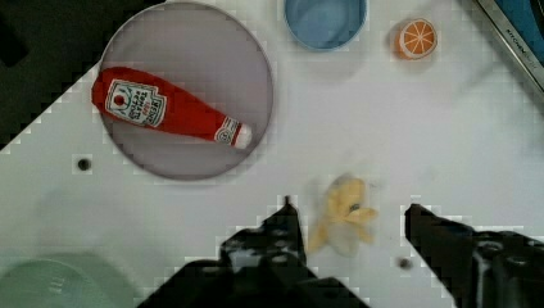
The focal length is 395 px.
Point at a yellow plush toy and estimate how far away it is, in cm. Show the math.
Pixel: (344, 214)
Edges: (338, 252), (352, 177)
Apparent span = √((352 - 338)² + (252 - 177)²) = 76 px
Actual span ≈ 10.7 cm
Depth = focal length · actual span / apparent span = 395 · 10.7 / 76 = 55.6 cm
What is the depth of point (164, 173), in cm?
53.6
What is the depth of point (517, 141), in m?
0.574
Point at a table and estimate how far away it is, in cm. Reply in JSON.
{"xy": [385, 135], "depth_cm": 56.8}
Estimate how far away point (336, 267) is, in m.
0.562
